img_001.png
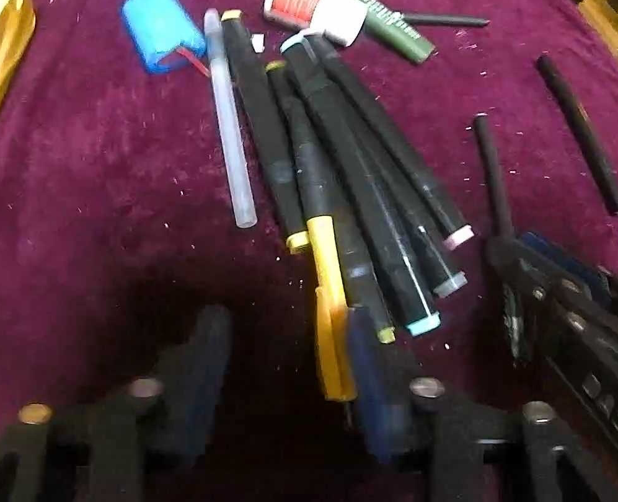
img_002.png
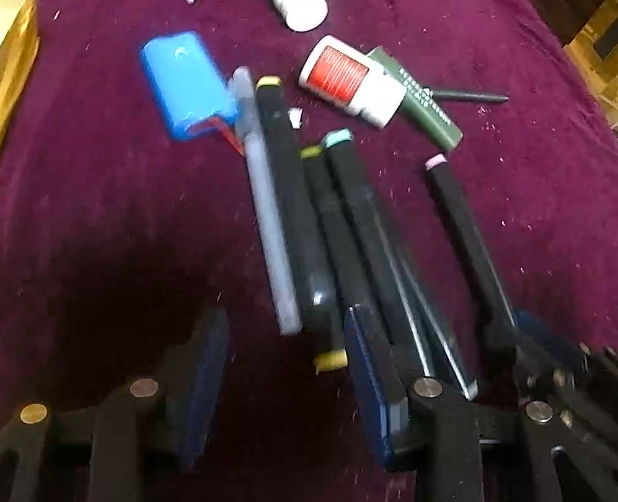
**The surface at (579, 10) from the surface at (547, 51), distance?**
3091 millimetres

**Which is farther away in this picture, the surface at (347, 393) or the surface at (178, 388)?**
the surface at (347, 393)

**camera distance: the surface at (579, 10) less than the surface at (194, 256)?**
no

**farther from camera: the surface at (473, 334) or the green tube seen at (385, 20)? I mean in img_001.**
the green tube seen at (385, 20)

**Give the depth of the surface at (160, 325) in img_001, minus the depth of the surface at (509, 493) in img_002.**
72 millimetres

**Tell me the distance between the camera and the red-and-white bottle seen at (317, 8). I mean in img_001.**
186 millimetres

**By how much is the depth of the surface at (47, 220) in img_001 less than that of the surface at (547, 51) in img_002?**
256 millimetres

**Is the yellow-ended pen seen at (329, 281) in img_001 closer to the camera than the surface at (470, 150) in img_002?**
yes

